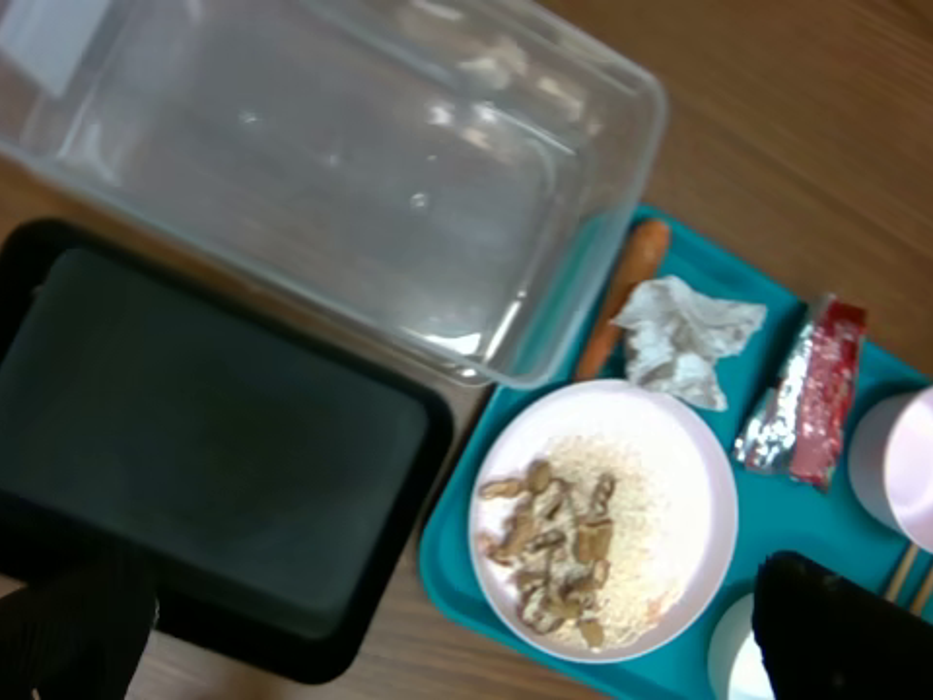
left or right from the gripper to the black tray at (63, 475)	left
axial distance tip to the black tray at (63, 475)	0.229m
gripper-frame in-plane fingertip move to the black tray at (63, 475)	0.232m left and 0.157m down
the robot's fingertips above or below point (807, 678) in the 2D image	above
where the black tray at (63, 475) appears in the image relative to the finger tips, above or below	above
